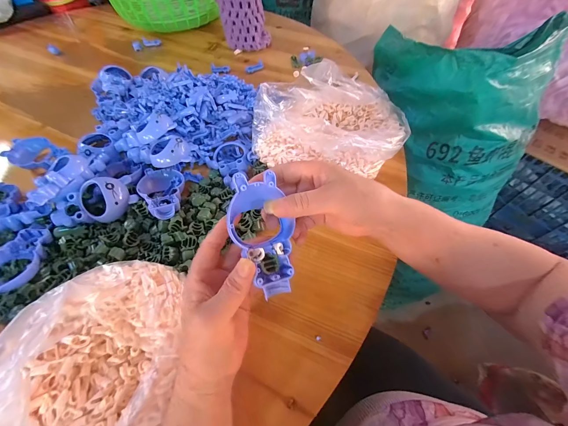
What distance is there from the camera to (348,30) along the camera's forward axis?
0.766 metres

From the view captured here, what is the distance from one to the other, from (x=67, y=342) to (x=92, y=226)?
0.150m

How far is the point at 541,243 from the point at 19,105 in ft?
5.443

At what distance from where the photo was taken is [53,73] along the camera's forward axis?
58.2 cm

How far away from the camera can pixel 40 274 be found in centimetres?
31.6

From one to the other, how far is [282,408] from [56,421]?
0.195m

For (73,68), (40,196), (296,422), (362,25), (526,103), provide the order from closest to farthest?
1. (296,422)
2. (40,196)
3. (526,103)
4. (73,68)
5. (362,25)

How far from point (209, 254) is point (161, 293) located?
0.289 ft

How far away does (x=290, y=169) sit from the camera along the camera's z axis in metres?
0.244

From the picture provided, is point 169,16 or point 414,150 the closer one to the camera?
point 414,150

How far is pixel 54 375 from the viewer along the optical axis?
236mm

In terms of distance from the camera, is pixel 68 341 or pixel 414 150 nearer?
pixel 68 341

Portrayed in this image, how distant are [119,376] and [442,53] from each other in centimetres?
61.3

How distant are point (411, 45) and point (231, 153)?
0.384 meters

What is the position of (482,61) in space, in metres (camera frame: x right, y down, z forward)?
(0.289, -0.219, 0.374)

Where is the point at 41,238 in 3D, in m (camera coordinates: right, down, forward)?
(-0.304, 0.032, 0.322)

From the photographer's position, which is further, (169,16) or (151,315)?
(169,16)

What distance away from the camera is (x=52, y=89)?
551 millimetres

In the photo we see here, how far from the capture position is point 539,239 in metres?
1.021

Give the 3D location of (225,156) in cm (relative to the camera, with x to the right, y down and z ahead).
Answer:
(-9.4, -9.1, 41.7)

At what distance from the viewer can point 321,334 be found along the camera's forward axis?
0.920ft

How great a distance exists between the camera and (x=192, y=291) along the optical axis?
0.678 feet

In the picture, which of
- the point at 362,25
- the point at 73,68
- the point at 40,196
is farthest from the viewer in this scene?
the point at 362,25
